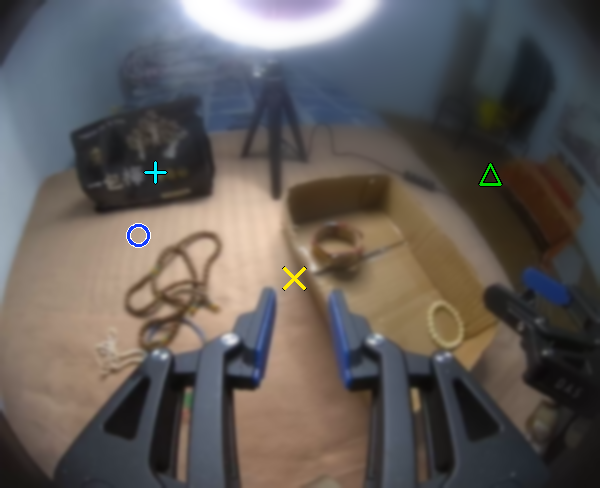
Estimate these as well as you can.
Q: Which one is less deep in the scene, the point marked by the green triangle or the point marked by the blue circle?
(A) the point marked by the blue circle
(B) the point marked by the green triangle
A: (A)
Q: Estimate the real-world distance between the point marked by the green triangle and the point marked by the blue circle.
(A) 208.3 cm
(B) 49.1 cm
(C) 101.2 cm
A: (A)
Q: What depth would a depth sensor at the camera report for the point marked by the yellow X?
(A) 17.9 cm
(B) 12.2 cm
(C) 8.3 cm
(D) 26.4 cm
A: (D)
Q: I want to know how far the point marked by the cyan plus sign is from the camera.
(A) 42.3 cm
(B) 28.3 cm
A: (B)
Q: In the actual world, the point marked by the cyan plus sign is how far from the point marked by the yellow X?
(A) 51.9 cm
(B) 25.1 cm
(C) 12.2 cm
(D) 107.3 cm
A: (B)
